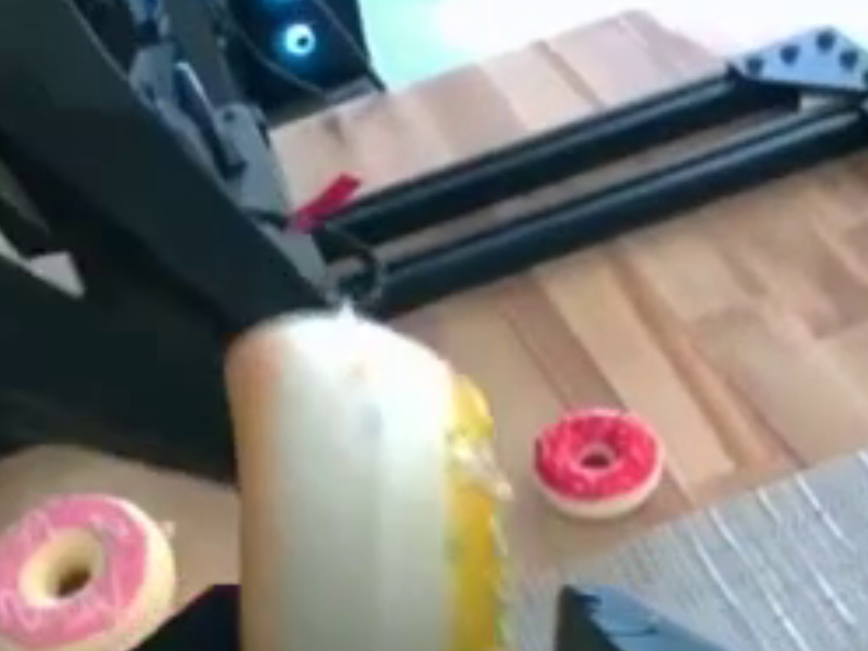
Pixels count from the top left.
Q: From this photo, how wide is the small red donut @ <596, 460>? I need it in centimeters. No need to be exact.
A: 5
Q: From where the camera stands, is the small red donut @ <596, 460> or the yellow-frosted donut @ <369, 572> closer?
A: yellow-frosted donut
